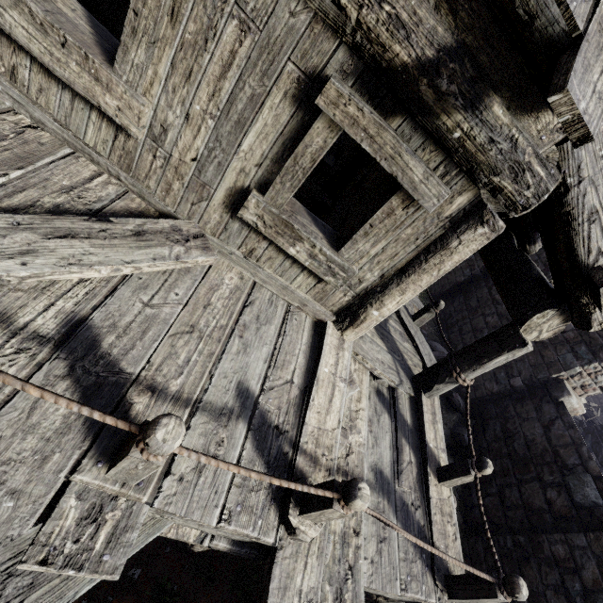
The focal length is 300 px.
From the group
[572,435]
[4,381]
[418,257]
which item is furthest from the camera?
[572,435]

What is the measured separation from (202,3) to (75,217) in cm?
181

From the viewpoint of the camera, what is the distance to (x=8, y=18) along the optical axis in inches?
86.1

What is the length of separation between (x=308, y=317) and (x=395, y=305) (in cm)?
107

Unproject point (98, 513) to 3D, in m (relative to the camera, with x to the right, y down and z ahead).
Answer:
(-1.20, 1.26, 1.79)

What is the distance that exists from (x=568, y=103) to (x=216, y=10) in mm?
2306

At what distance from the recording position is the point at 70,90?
2.55 m

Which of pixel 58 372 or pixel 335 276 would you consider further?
pixel 335 276

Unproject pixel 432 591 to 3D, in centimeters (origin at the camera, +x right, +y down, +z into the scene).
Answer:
(139, 307, 320)

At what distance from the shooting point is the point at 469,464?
12.5 feet

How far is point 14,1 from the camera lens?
213 cm

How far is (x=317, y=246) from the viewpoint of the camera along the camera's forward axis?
308 centimetres

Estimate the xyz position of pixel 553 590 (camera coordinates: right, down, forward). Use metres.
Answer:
(4.71, 5.40, 5.64)

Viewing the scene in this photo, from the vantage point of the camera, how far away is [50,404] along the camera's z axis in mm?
1861

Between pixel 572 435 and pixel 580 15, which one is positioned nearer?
pixel 580 15

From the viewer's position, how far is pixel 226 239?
3.28 metres

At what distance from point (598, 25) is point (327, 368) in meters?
3.29

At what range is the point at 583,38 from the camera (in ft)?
5.57

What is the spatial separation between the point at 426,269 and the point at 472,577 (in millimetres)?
3242

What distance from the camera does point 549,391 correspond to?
7.96 m

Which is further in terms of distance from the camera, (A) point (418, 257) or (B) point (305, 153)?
(A) point (418, 257)

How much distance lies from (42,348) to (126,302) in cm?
62

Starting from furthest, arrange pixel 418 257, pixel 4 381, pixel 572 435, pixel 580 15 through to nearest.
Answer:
pixel 572 435
pixel 418 257
pixel 580 15
pixel 4 381
